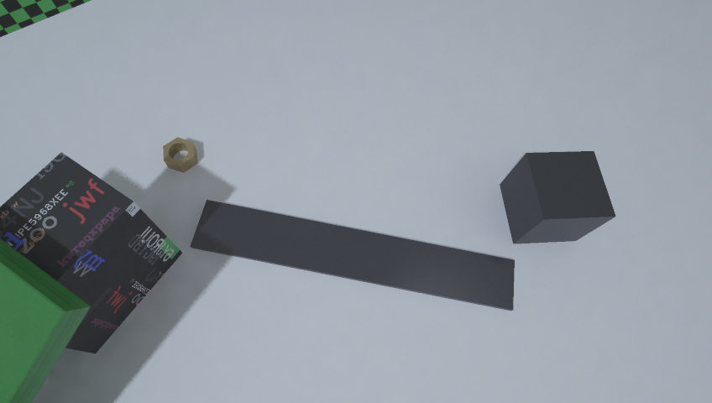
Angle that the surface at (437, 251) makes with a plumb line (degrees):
90
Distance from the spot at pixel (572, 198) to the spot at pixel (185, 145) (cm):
24.6
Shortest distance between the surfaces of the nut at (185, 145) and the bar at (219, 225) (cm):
2.8
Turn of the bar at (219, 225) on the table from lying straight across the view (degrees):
10
